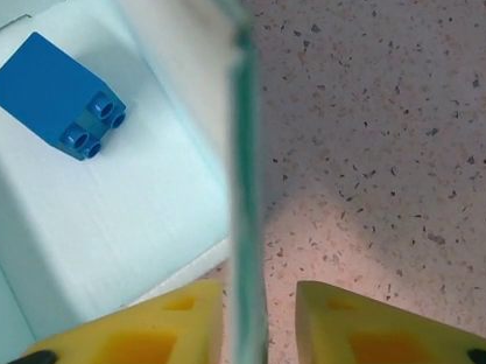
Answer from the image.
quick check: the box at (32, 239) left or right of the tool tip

left

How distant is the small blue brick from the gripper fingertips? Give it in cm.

12.8

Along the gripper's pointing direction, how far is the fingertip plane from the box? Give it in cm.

8.6

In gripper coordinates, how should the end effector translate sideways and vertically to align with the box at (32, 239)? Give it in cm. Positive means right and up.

[-9.6, -5.5]

